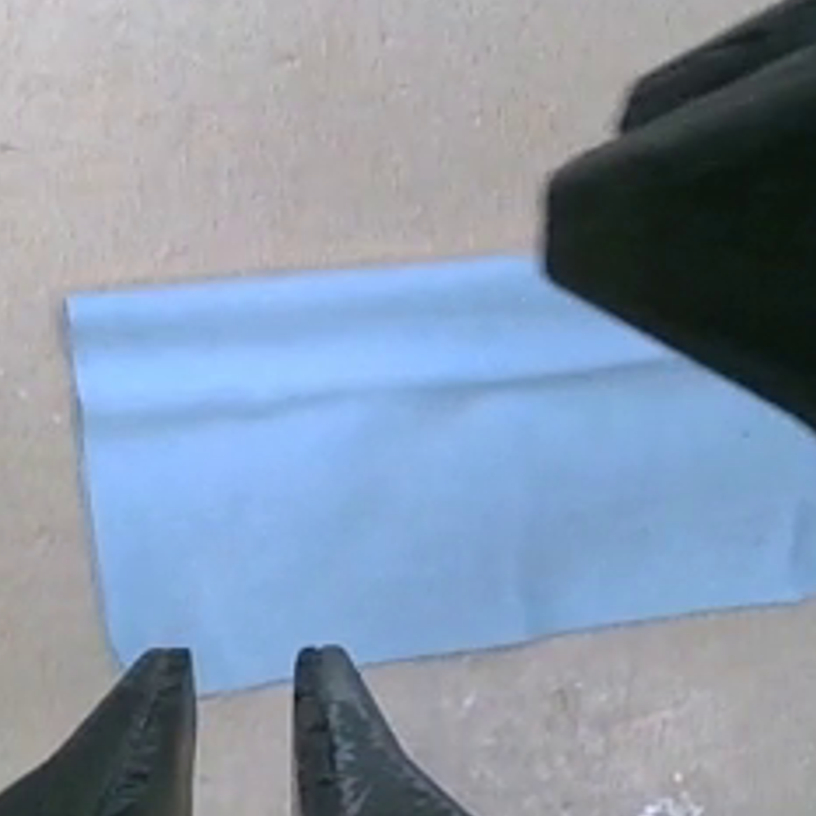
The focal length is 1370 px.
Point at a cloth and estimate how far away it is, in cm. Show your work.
Location: (443, 457)
Opposite edges: (448, 265), (485, 648)
Apparent span = √((485 - 448)² + (648 - 265)²) = 385 px
Actual span ≈ 6.6 cm
Distance = focal length · actual span / apparent span = 1370 · 6.6 / 385 = 23.5 cm
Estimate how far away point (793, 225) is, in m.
0.102
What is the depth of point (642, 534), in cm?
24.2
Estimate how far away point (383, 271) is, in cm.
23.1
